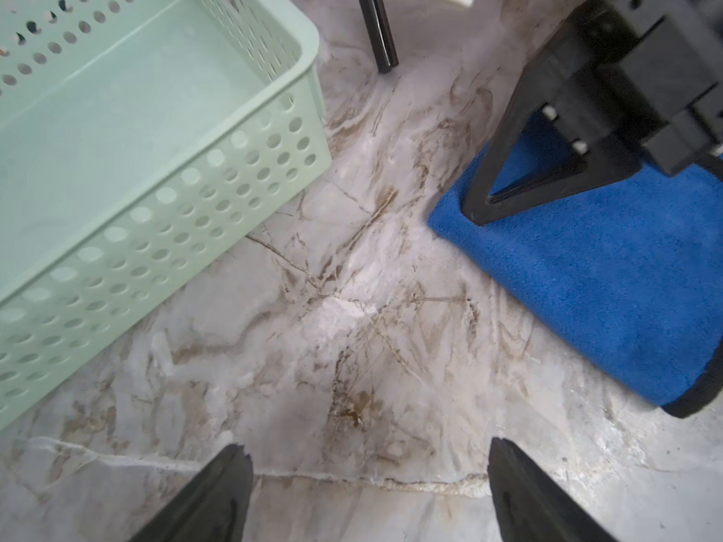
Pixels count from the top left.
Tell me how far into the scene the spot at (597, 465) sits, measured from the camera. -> 15.3 centimetres
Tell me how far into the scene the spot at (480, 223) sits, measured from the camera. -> 18.2 centimetres
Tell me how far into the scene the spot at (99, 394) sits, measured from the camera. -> 20.1 centimetres
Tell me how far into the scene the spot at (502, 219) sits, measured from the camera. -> 18.2 centimetres
